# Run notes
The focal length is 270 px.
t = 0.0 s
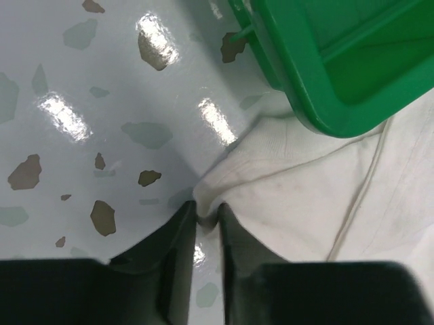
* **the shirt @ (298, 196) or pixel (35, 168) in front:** Pixel (35, 168)
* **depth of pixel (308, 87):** 8.3 cm
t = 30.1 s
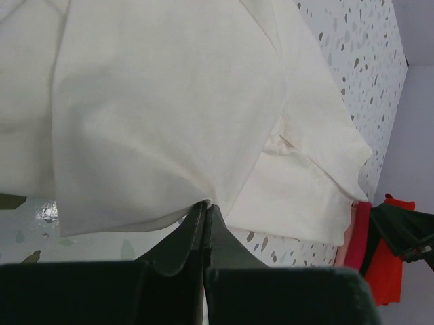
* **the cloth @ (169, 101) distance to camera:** 19.1 cm
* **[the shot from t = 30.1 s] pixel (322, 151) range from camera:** 40.3 cm
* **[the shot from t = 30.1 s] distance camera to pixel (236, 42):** 22.5 cm
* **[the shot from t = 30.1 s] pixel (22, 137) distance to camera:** 14.1 cm
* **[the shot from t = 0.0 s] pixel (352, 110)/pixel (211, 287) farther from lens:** Pixel (211, 287)
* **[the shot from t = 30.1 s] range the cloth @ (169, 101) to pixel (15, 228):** 12.1 cm
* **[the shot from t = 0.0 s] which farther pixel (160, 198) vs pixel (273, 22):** Pixel (160, 198)
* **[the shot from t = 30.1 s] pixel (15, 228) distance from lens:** 14.7 cm
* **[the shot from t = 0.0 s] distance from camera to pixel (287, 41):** 7.8 cm
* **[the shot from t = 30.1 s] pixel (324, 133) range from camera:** 39.8 cm
